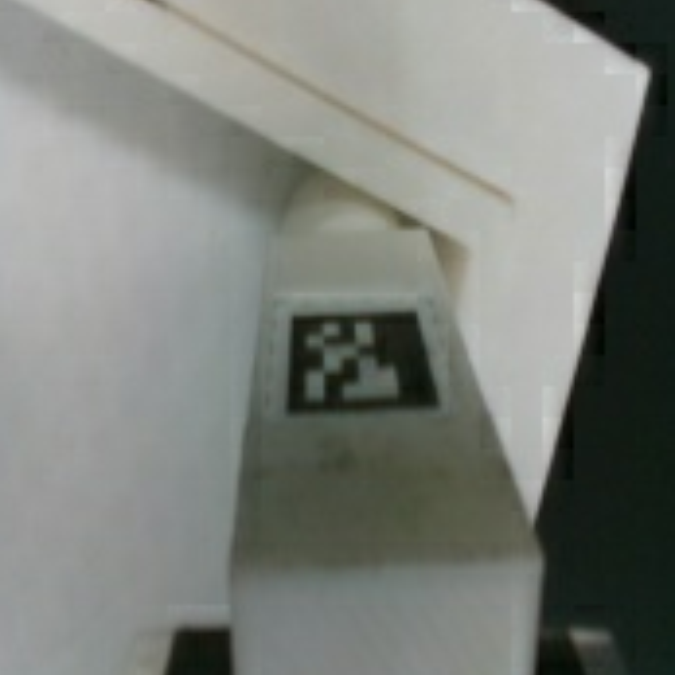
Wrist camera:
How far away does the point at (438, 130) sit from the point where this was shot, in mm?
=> I'd say 121 millimeters.
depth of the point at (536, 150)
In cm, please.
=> Approximately 12.4 centimeters.
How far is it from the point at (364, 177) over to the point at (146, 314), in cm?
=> Approximately 6.2 centimeters.
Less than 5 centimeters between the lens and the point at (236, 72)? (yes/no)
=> no
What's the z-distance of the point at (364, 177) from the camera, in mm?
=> 121 millimeters or so.
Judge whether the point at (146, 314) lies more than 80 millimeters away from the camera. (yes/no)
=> yes
